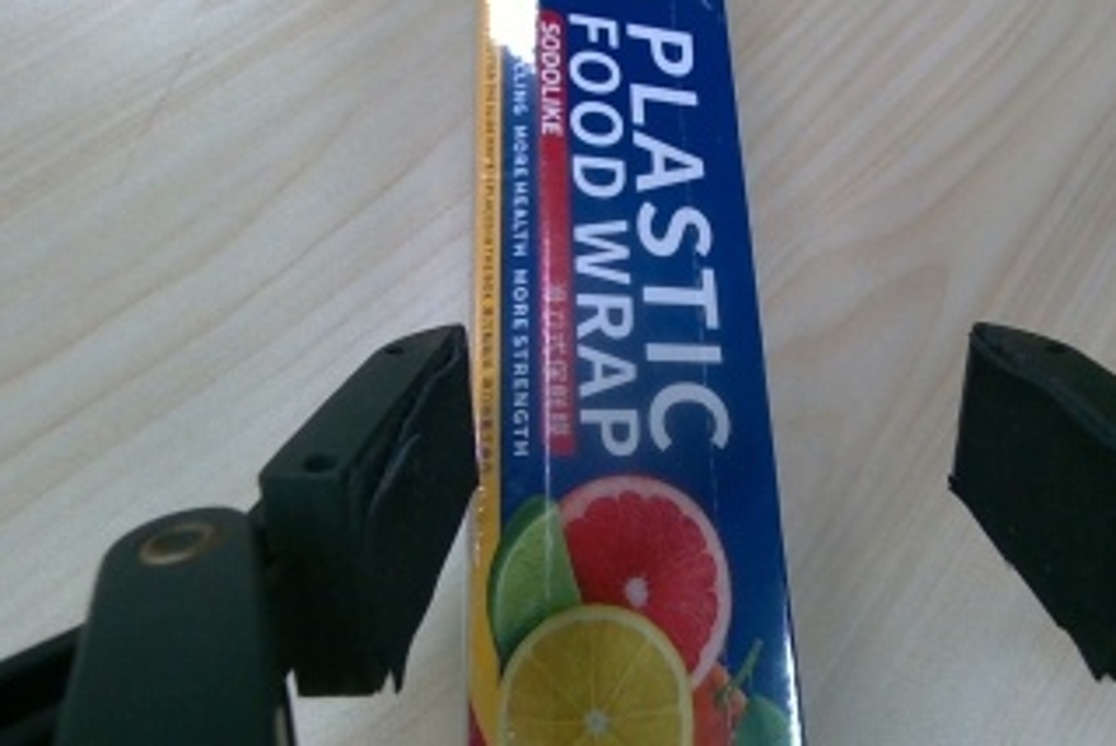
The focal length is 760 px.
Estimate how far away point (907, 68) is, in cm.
23.1
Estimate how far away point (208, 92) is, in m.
0.18
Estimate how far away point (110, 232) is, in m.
0.17
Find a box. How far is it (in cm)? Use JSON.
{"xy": [631, 628], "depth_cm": 11.3}
